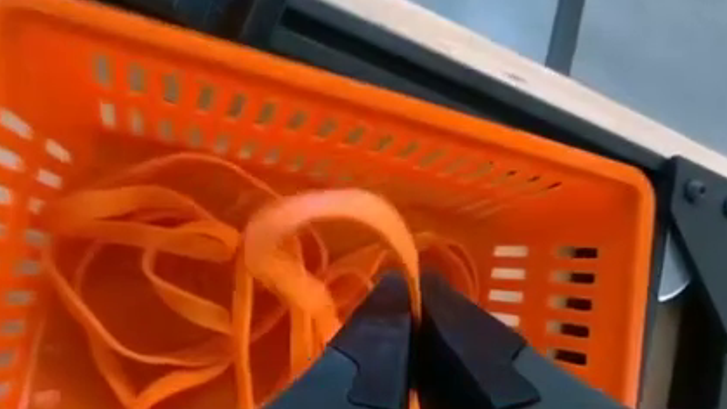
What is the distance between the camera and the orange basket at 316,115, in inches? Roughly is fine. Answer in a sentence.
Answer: The orange basket at 316,115 has a depth from the camera of 5 inches.
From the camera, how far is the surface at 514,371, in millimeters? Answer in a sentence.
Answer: Along the camera's viewing axis, the surface at 514,371 is 67 millimeters out.
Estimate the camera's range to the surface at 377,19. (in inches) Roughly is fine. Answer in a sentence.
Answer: The surface at 377,19 appears at a camera distance of 7 inches.
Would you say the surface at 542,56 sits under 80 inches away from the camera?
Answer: Yes
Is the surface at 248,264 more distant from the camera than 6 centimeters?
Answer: Yes
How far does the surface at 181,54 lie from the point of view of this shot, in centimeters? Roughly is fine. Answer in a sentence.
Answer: From the viewpoint of this photo, the surface at 181,54 is 11 centimeters away.
